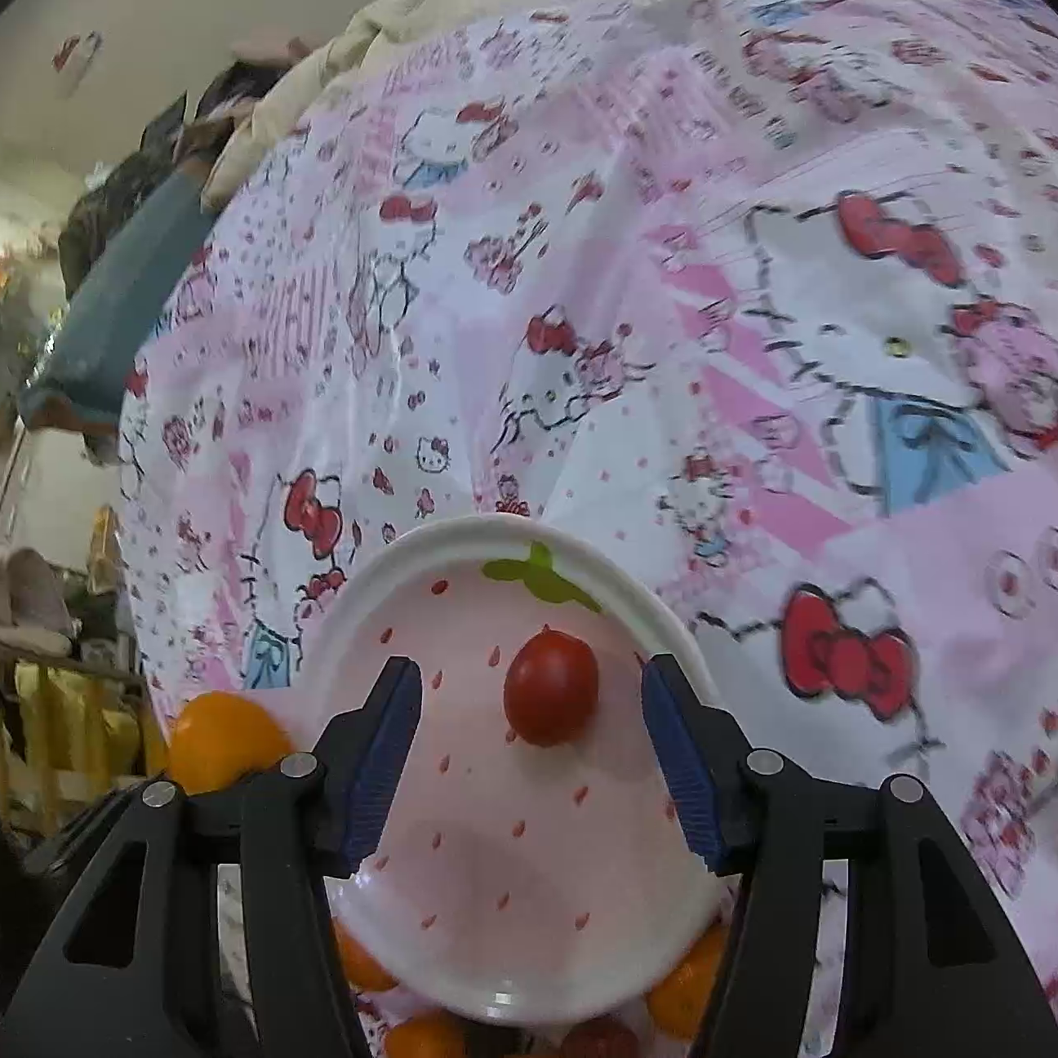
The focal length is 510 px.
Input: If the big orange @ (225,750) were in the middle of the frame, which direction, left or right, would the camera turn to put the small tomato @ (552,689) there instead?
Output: Right.
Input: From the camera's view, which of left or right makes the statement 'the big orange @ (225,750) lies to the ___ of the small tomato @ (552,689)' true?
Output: Left.
